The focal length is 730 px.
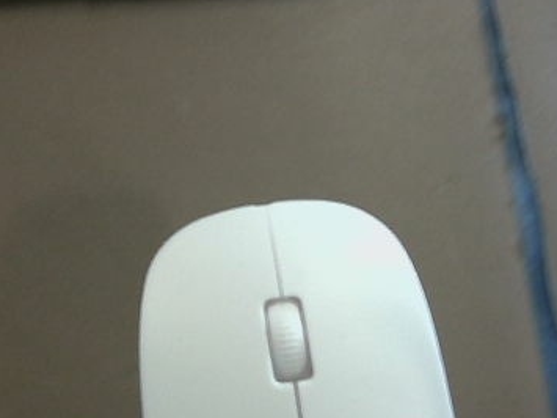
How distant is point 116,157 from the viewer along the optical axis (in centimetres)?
22.9

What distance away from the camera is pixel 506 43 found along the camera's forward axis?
26.1 cm

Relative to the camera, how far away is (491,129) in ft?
0.827

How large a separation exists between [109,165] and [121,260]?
0.030 meters

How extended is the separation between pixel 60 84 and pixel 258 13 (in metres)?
0.070

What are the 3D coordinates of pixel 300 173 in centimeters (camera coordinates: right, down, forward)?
(0.7, -1.1, 23.8)

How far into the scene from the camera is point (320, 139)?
0.242 m

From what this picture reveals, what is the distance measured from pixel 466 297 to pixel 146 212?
10.6cm

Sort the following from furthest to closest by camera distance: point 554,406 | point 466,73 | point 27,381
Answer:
point 466,73 > point 554,406 > point 27,381

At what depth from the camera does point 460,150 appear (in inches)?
9.79

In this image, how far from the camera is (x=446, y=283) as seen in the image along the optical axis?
0.236 m

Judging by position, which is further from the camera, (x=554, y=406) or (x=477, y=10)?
(x=477, y=10)

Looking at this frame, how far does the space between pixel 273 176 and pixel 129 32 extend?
2.61 inches

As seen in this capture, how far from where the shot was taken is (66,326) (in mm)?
214

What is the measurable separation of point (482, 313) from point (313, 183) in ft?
0.227

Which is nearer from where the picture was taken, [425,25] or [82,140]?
[82,140]

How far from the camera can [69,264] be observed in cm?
21.8

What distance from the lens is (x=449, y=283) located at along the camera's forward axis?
23.6cm

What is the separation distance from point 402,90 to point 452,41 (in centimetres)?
2.7

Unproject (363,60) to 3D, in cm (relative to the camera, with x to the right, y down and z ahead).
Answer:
(2.9, -5.0, 25.1)

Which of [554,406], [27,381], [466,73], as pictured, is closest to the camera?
[27,381]

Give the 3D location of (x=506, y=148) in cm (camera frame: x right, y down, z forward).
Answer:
(7.8, -2.1, 25.1)
